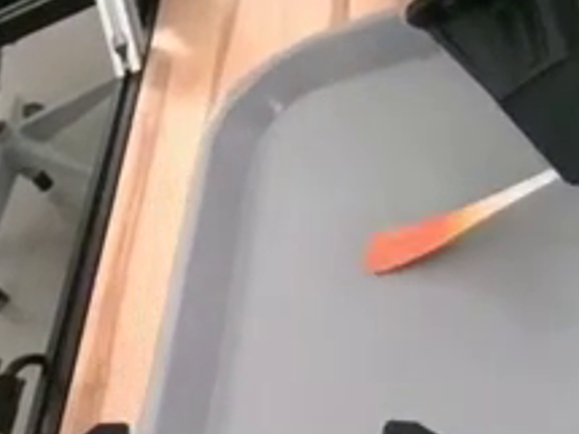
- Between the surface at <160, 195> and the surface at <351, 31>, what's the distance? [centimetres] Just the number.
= 14.4
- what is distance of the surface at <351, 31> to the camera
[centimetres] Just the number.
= 50.6
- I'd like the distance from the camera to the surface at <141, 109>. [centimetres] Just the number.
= 59.4
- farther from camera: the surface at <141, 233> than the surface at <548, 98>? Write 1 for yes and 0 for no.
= 1
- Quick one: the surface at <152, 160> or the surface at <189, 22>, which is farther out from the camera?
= surface at <189, 22>
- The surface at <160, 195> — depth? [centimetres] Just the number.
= 52.7
